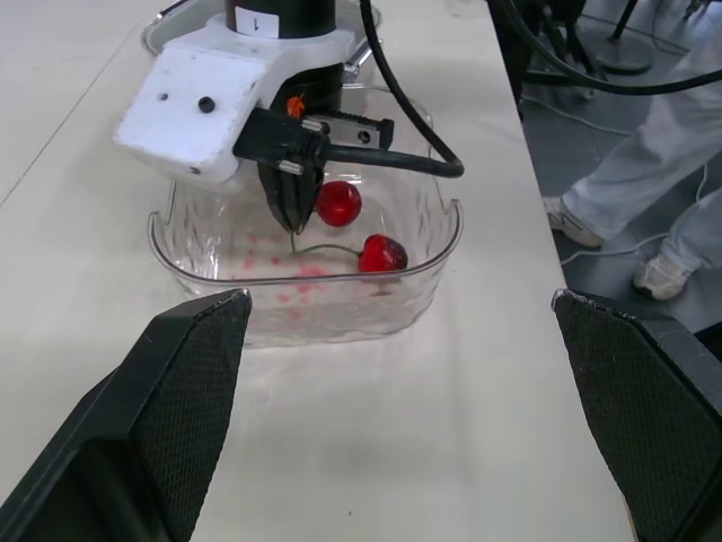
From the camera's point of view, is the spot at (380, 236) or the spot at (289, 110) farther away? The spot at (380, 236).
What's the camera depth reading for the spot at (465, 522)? 20 cm.
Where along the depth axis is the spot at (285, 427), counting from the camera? 22 cm.
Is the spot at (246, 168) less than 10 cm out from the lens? No.
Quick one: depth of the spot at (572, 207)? 130 cm.
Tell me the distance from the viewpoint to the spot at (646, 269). 123 cm.
